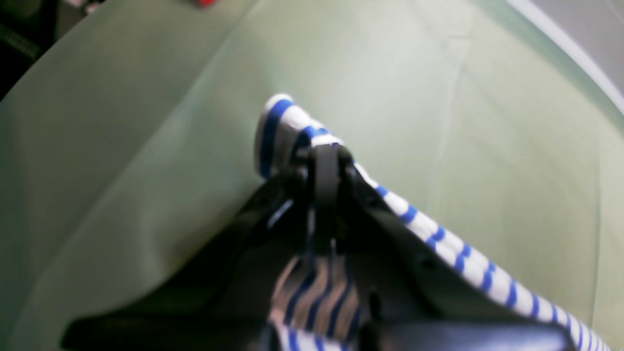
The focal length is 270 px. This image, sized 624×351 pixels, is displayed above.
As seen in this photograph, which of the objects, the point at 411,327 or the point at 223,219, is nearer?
the point at 411,327

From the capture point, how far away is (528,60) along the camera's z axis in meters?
0.399

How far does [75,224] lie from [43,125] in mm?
74

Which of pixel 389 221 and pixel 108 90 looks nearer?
pixel 389 221

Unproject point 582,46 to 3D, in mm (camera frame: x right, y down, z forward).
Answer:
(480, -238, 468)

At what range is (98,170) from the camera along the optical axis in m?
0.184

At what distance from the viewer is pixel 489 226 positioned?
277mm

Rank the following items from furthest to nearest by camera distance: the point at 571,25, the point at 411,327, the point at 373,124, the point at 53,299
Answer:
the point at 571,25, the point at 373,124, the point at 53,299, the point at 411,327

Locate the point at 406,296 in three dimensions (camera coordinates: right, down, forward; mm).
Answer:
(20, 26, 59)

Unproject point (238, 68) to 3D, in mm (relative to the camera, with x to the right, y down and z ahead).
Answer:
(-73, -101, 243)

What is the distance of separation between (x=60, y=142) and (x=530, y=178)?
457 mm

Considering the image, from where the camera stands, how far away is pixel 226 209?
204 mm

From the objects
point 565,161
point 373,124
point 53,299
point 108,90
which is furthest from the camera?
point 565,161

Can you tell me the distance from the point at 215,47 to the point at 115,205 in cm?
15.8

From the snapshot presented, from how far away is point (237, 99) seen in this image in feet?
0.768

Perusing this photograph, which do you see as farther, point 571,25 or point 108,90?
point 571,25

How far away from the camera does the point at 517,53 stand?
39.7cm

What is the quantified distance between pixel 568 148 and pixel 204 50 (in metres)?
0.467

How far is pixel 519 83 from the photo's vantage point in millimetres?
372

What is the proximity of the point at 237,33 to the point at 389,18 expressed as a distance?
0.646 feet

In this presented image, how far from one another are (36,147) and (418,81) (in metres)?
0.351

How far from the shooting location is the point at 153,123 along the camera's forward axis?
0.206 m

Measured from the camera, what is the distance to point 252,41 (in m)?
0.256
